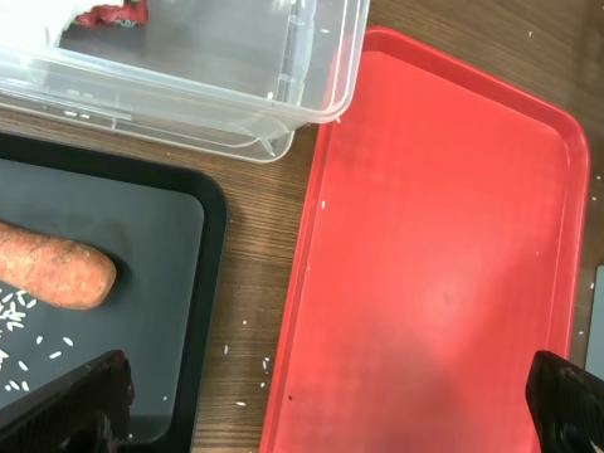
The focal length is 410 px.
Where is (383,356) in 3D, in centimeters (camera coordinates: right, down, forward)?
(6.7, 10.7, 33.0)

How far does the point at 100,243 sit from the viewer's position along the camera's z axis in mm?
266

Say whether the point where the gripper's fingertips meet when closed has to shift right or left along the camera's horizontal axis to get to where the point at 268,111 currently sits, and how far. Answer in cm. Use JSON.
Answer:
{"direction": "left", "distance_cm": 2.2}

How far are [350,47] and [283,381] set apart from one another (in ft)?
0.757

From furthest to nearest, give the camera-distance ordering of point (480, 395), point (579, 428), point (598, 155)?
1. point (598, 155)
2. point (480, 395)
3. point (579, 428)

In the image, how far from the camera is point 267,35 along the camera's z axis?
1.000 ft

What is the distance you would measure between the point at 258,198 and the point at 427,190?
0.149 meters

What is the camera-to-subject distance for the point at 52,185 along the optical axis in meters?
0.258

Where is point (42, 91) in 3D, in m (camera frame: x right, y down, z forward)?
(-0.154, -0.080, 0.252)

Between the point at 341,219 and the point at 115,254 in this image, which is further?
the point at 341,219

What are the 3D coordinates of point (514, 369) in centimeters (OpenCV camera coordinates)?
(20.4, 13.8, 37.6)

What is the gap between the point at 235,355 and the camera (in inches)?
11.56

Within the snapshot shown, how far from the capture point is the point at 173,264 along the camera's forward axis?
28.0cm

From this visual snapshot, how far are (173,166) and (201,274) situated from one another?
0.077m

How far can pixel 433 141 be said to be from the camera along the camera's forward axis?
354 mm

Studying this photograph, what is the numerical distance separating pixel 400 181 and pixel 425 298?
0.338 ft

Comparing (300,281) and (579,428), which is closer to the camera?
(579,428)

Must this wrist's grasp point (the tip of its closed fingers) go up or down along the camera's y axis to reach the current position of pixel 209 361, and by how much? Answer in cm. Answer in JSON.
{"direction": "down", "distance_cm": 6.0}

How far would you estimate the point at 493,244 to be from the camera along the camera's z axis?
0.372 m

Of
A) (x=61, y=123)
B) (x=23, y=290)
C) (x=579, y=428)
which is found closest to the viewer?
(x=579, y=428)

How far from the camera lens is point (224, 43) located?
29.6cm

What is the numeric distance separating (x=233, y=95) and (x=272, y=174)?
0.117 metres

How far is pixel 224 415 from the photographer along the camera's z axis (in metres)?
0.289

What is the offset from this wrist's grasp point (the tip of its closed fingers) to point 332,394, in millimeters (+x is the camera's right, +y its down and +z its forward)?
(18, 96, 220)

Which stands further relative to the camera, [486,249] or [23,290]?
[486,249]

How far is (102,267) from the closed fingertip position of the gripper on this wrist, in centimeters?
18.6

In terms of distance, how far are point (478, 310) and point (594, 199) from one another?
0.205m
